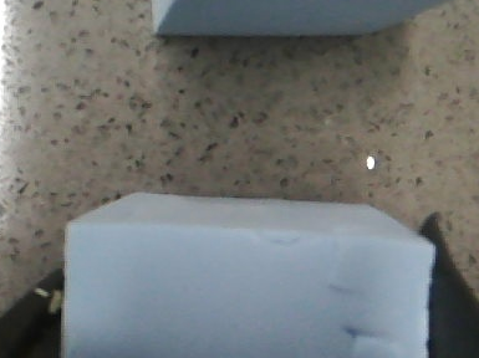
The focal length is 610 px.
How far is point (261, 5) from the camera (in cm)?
12.6
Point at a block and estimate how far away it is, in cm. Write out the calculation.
Pixel: (237, 327)
Opposite edges: (65, 324), (425, 335)
Span in the image = √((425 - 65)² + (335 - 324)²) = 360 px
True span ≈ 5.6 cm
Distance from the camera = focal length × true span / span in the image = 610 × 5.6 / 360 = 9.5 cm
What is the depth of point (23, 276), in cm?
15.3
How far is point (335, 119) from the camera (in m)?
0.171
